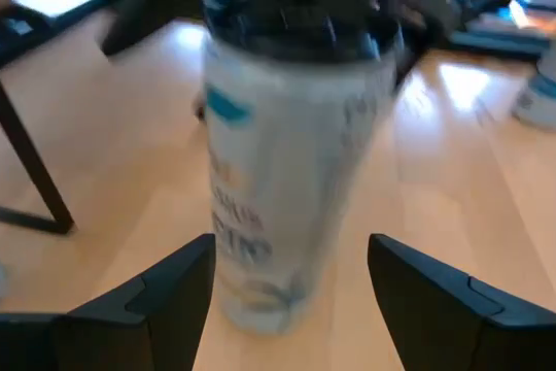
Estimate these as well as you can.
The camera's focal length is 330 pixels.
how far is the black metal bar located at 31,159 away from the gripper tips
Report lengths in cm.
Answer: About 15.2 cm from the black metal bar located at 31,159.
